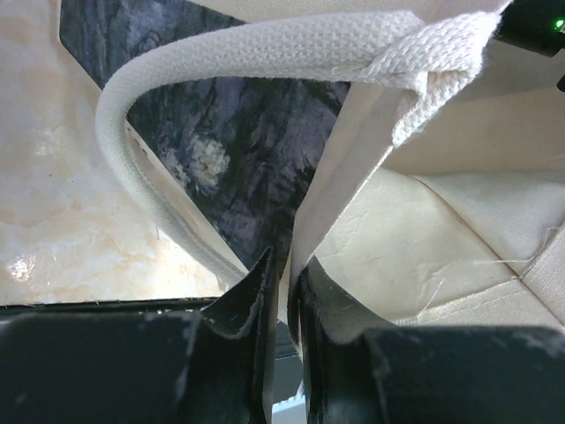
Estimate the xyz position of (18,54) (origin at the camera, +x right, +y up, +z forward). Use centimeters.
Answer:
(-15.9, 9.4, 20.3)

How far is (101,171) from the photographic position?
0.786 ft

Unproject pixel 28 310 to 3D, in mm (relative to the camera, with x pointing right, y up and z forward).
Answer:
(-171, -65, 226)

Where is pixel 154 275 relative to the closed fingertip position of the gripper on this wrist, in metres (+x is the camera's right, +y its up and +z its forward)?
(-0.107, -0.031, 0.126)

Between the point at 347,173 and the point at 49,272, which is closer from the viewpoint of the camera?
the point at 347,173

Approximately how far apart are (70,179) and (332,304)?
0.215 meters

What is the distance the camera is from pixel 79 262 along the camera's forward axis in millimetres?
240

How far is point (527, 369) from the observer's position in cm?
3.1

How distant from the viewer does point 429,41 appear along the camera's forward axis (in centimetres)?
7.1

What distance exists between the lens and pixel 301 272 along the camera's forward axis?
11.9cm

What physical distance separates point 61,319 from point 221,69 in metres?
0.071

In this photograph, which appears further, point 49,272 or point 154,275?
point 154,275

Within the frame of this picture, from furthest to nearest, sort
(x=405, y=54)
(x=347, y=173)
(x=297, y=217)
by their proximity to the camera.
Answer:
(x=297, y=217) → (x=347, y=173) → (x=405, y=54)

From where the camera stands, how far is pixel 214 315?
0.080 metres

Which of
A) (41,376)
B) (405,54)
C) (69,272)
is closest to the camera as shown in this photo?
(41,376)

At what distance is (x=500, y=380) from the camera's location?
0.099 ft

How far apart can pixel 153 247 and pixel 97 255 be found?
4.0 cm

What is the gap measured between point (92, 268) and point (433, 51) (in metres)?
0.255

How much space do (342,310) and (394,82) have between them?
0.179 feet

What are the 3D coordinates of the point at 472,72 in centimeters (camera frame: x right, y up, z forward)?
(4.1, 3.1, 7.5)

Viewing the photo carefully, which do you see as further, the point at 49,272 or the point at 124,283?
the point at 124,283

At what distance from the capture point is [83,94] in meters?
0.226

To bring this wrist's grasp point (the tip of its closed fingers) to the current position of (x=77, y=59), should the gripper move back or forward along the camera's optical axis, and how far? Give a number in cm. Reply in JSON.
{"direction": "forward", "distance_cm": 5.1}

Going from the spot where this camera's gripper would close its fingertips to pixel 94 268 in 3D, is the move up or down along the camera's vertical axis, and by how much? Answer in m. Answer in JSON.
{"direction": "down", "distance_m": 0.021}

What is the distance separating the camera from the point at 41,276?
22.7cm

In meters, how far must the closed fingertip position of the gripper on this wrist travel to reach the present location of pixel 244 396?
0.091
